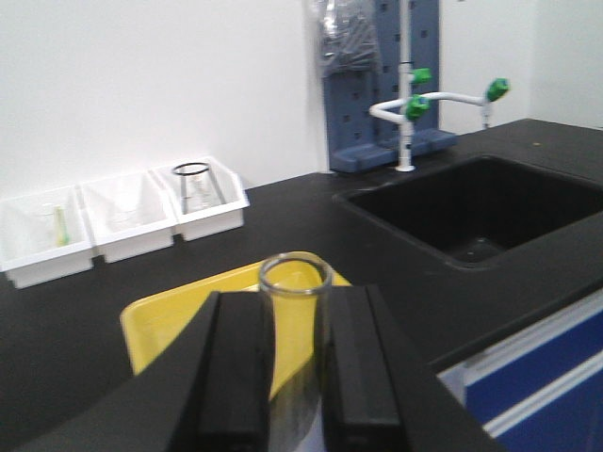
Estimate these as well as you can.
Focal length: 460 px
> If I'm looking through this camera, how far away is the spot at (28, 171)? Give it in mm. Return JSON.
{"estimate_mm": 1000}
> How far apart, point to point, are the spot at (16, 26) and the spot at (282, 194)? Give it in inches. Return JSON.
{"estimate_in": 26.2}
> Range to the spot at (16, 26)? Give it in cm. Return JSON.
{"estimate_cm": 90.9}
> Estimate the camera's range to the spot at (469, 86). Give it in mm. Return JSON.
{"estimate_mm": 1522}
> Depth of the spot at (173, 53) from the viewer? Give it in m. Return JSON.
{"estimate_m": 1.062}
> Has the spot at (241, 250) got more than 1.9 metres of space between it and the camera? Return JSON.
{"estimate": false}
